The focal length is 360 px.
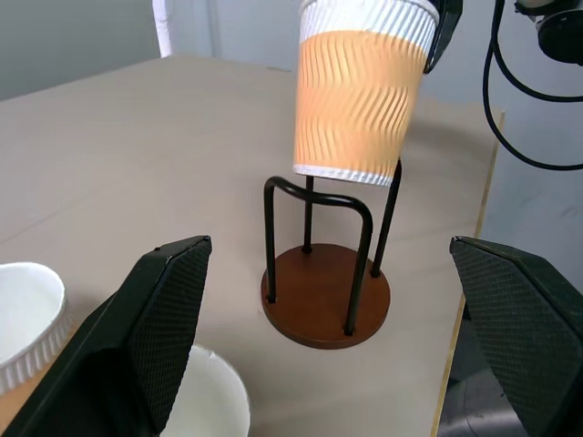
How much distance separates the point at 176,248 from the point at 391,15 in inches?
6.27

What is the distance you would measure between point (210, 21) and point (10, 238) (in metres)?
0.81

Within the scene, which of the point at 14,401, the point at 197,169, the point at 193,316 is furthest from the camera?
the point at 197,169

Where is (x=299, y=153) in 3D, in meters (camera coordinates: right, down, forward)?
(0.004, -0.038, 0.207)

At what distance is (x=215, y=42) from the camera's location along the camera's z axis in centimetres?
97.1

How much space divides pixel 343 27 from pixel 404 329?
0.21m

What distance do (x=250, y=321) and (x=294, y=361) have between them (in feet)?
0.16

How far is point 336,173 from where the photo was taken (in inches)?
7.57

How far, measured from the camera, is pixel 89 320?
2.51 inches

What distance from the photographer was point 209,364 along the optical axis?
0.15 meters

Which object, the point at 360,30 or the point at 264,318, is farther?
the point at 264,318

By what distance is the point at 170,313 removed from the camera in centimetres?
7.3

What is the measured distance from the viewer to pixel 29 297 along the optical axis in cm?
20.3

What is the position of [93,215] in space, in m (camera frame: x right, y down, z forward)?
(-0.213, -0.005, 0.382)

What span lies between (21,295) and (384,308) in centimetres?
23.9

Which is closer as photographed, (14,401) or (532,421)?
(532,421)

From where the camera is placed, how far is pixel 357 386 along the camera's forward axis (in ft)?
0.78

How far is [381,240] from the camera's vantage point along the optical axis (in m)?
0.27

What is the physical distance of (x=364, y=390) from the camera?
0.771 ft

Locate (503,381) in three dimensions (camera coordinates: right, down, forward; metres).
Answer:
(0.047, 0.036, 0.078)

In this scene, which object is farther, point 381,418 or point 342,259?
point 342,259

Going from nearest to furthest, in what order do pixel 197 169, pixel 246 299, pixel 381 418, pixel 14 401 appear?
pixel 14 401, pixel 381 418, pixel 246 299, pixel 197 169

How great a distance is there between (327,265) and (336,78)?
0.17 metres
